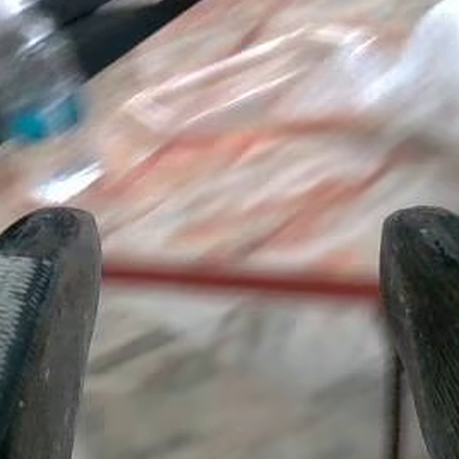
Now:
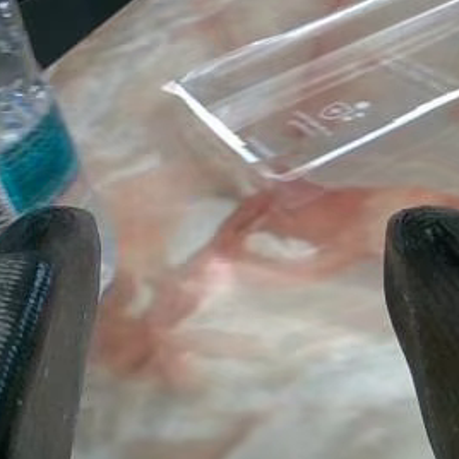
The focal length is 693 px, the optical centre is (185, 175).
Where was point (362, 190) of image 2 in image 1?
[216, 136]
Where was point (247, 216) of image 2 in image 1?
[164, 150]
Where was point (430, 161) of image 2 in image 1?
[248, 122]
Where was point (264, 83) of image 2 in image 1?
[177, 101]
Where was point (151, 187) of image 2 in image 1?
[117, 147]
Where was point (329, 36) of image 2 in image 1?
[213, 79]
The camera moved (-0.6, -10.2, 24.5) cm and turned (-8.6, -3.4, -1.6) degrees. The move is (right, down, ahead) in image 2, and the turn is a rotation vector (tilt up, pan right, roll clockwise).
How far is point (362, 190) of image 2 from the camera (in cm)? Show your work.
In image 1: (216, 136)
Lens distortion: small
Without the rotation = (216, 136) rotated by (8.6, 3.4, 1.6) degrees = (261, 31)
Disparity in y = 31 - 190 = -159 px
Pixels from centre = 31 - 175 = -144 px
Depth = (focal length * move down - pixels from centre * move ahead) / disparity = (693 * (-10.2) - (-144) * 24.5) / (-159) = (-7068.6 - (-3528)) / (-159) = -3540.6 / (-159) = 22.3 cm
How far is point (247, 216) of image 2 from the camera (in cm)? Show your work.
In image 1: (164, 150)
Lens distortion: small
Without the rotation = (164, 150) rotated by (8.6, 3.4, 1.6) degrees = (207, 44)
Disparity in y = 44 - 216 = -172 px
Pixels from centre = 44 - 175 = -131 px
Depth = (focal length * move down - pixels from centre * move ahead) / disparity = (693 * (-10.2) - (-131) * 24.5) / (-172) = (-7068.6 - (-3209.5)) / (-172) = -3859.1 / (-172) = 22.4 cm
